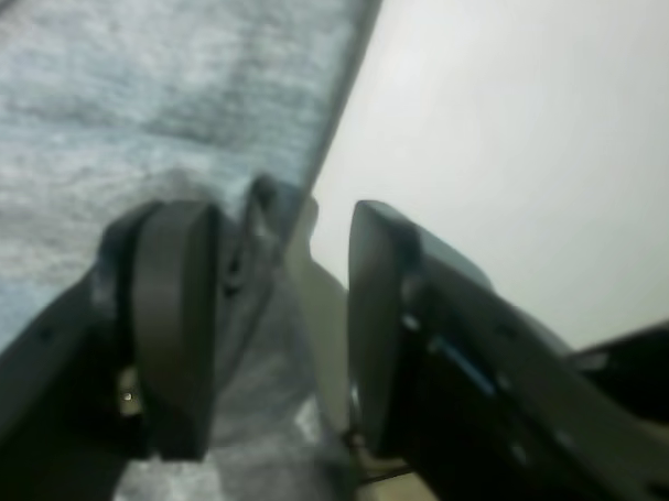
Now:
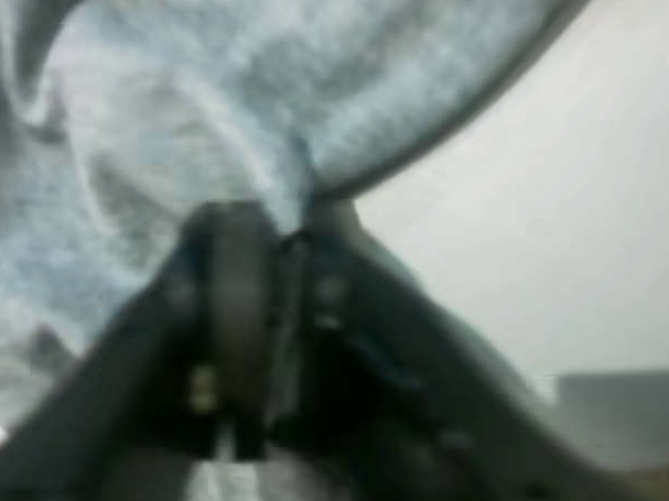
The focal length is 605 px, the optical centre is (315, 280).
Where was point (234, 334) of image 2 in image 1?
moved
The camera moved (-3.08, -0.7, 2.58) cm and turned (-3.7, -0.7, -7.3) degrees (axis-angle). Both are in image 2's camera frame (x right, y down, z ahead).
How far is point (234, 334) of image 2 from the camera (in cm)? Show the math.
Same point in image 1: it moved, so can't triangulate
Estimated depth ~ 9.2 cm
